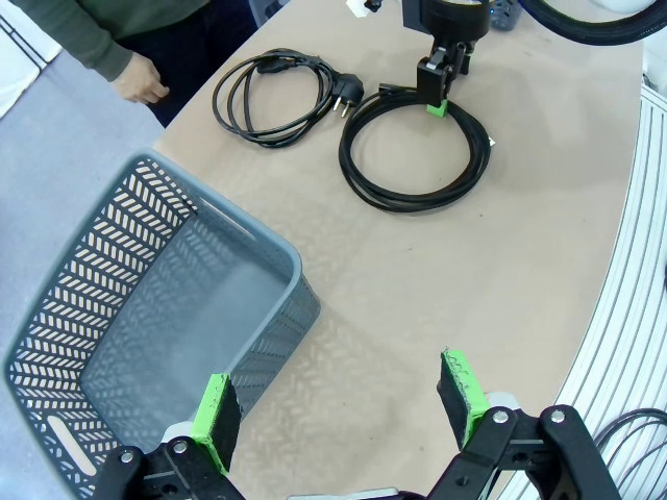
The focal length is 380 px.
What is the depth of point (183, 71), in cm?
72.0
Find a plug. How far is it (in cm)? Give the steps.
Pixel: (348, 88)
Opposite edges: (332, 95), (362, 95)
Size in pixels = 362 - 332 = 30 px
Actual size ≈ 3.6 cm
Depth = focal length · actual size / size in pixels = 380 · 3.6 / 30 = 45.6 cm
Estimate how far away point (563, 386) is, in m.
0.31
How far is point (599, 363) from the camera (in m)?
0.31
